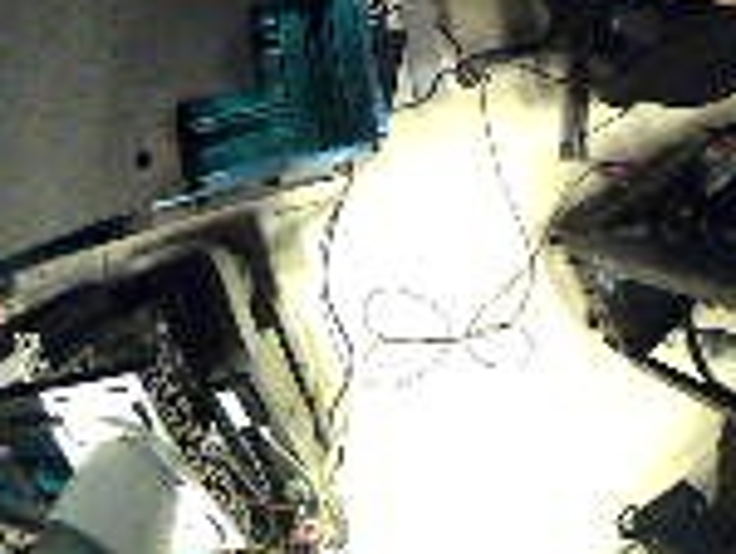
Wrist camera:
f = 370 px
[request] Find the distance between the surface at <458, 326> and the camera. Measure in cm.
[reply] around 112.0 cm
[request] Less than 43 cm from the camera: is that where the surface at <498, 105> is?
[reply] nope
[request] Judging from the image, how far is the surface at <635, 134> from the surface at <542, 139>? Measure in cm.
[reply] around 40.7 cm
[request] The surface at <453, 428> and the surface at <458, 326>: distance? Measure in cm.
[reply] around 38.7 cm
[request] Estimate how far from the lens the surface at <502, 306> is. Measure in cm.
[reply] around 112.2 cm
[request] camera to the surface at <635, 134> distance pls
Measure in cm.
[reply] around 100.2 cm
